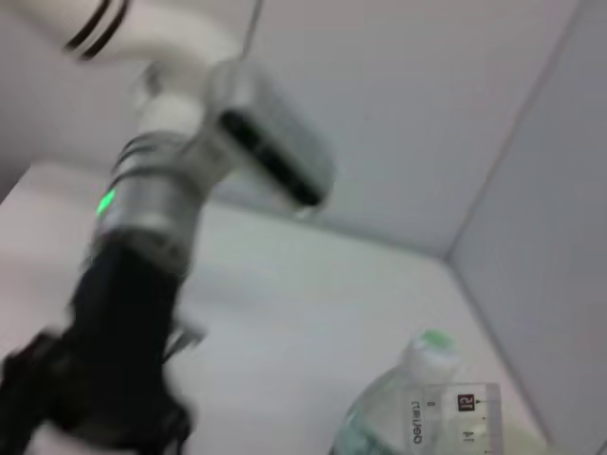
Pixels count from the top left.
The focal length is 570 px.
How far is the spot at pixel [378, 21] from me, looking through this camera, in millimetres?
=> About 714 mm from the camera.
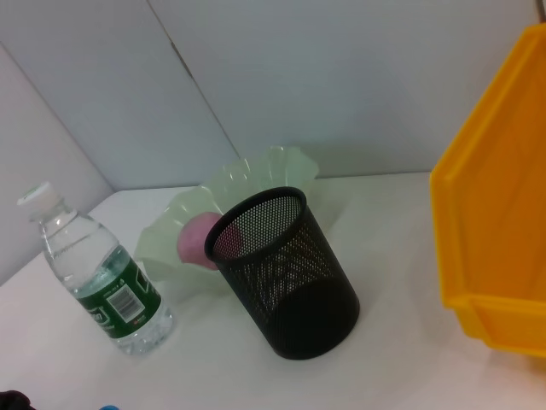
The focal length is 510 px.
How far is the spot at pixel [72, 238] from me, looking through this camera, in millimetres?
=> About 441 mm from the camera.
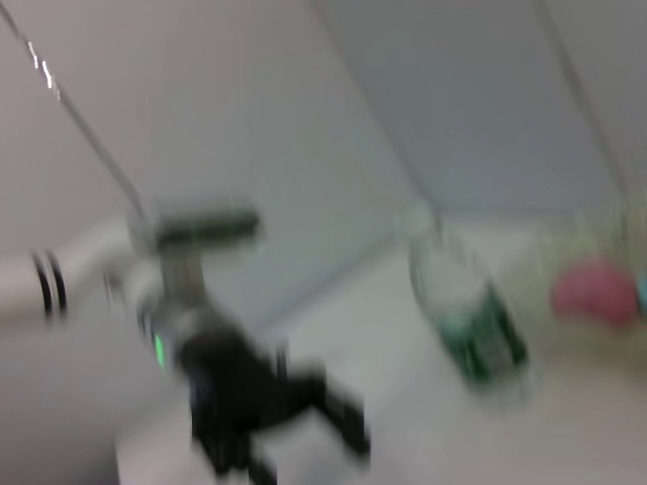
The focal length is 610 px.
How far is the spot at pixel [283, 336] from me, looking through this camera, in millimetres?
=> About 775 mm from the camera.
